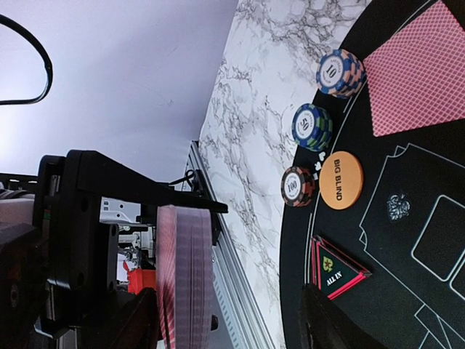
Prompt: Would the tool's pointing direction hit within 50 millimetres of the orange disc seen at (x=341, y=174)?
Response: No

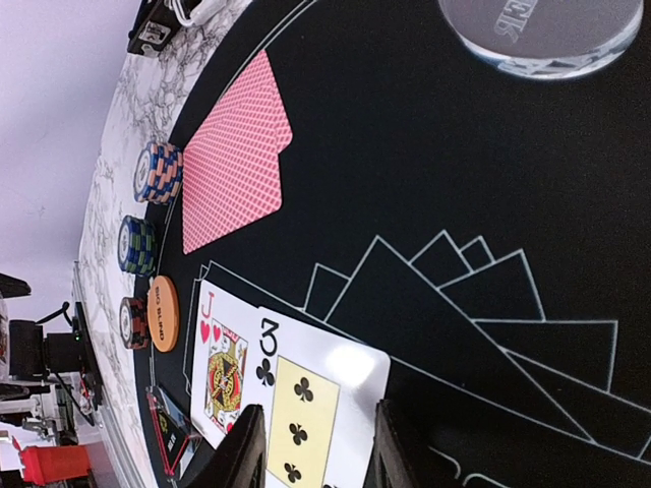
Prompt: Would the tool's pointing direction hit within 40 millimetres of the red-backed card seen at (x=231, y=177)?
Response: No

